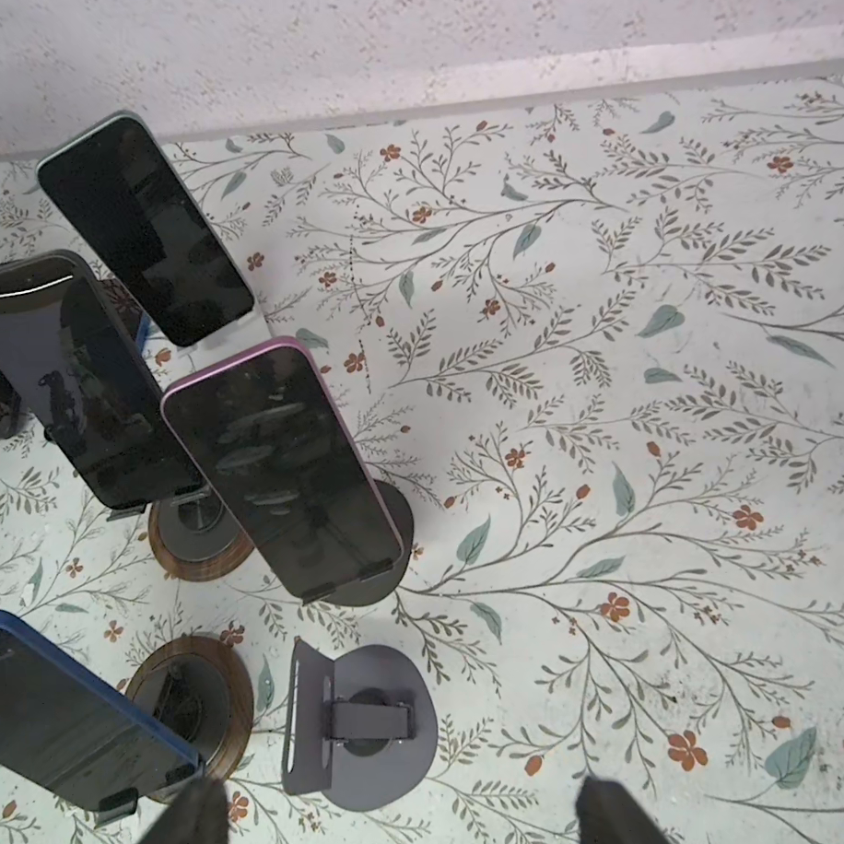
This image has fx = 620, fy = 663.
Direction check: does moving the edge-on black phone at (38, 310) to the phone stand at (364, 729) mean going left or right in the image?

Right.

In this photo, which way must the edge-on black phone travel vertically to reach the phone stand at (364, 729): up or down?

Down.

